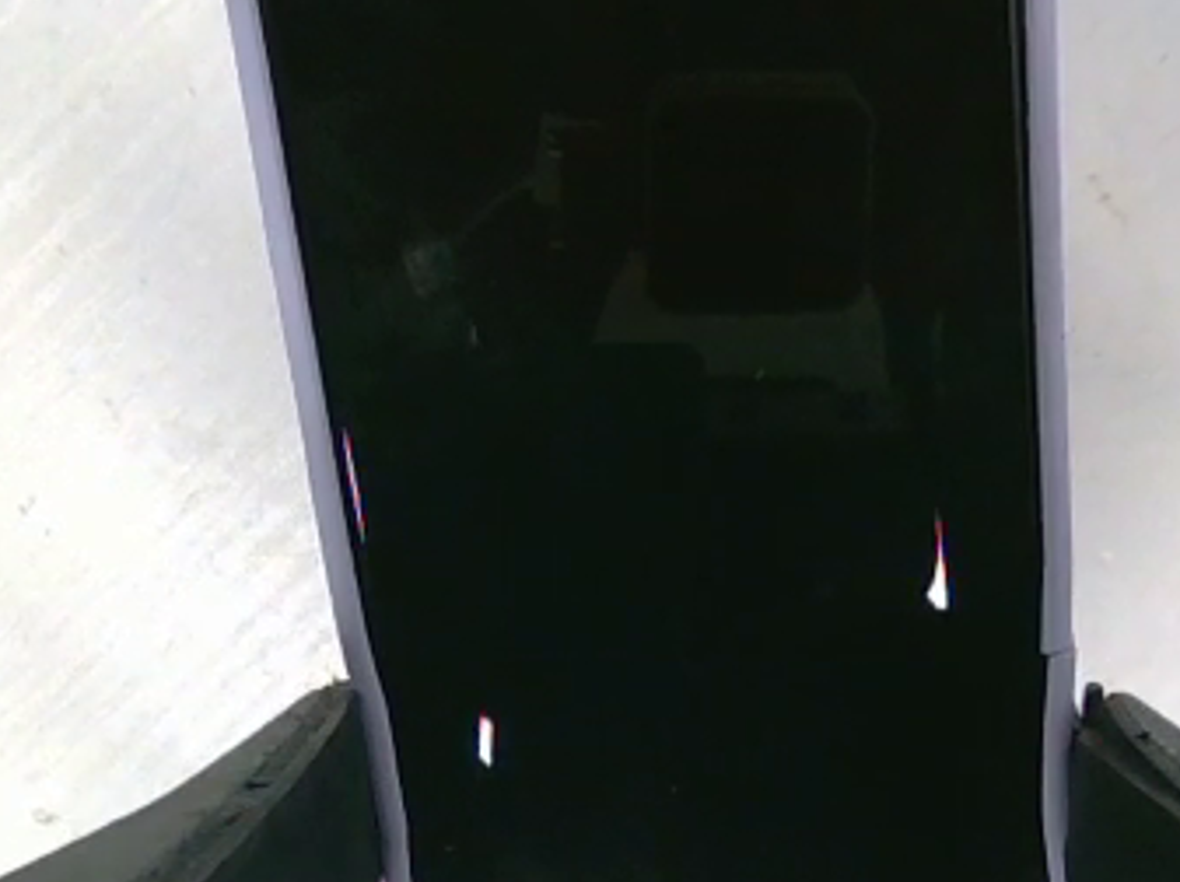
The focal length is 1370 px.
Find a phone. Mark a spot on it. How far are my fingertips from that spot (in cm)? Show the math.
Where the fingertips would meet: at (731, 721), depth: about 14.9 cm
Phone: at (642, 40), depth: about 12.3 cm
Forward = object depth - fingertip depth = 12.3 - 14.9 = -2.6 cm
Right of the fingertips: about -0.8 cm
Down from the fingertips: about -6.4 cm
Straight-line distance = sqrt(forward^2 + right^2 + down^2) = sqrt((-2.6)^2 + (-0.8)^2 + (-6.4)^2) = 7.0 cm
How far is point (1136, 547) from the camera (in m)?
0.219
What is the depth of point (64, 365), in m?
0.200
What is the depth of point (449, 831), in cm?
13.8
